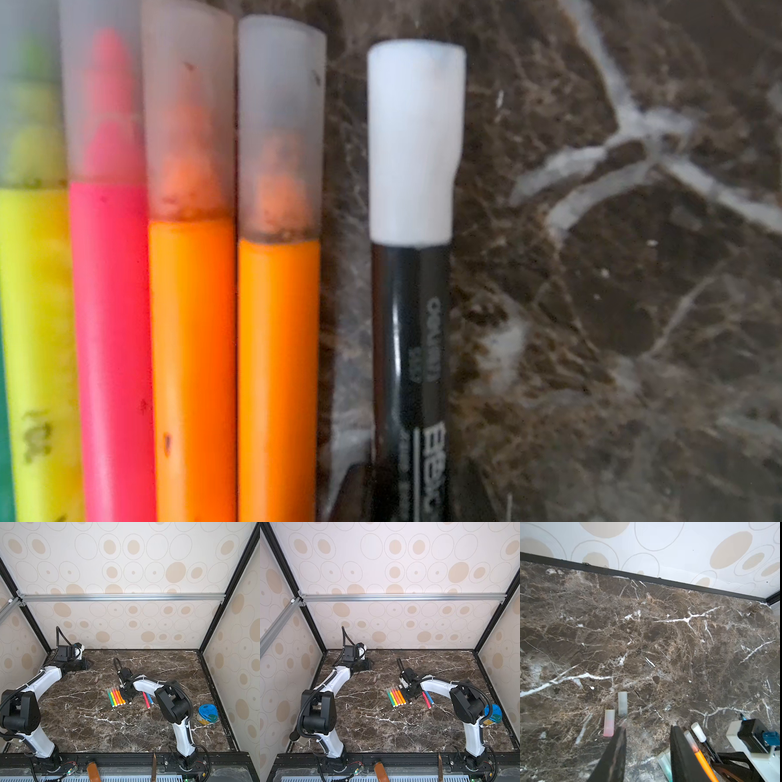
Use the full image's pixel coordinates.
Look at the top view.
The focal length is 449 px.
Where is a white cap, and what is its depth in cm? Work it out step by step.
Pixel: (415, 146)
Edges: (368, 144), (462, 144)
Size in pixels = 462 - 368 = 94 px
Physical size ~ 1.6 cm
Depth = focal length * physical size / size in pixels = 449 * 1.6 / 94 = 7.6 cm
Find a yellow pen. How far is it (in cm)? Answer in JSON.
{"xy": [40, 354], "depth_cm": 8.8}
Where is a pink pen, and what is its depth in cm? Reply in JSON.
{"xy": [113, 354], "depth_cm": 8.8}
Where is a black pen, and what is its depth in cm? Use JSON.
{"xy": [410, 354], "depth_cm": 7.7}
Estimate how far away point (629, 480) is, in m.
0.094
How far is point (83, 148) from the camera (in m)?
0.082
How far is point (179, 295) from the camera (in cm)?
8.4
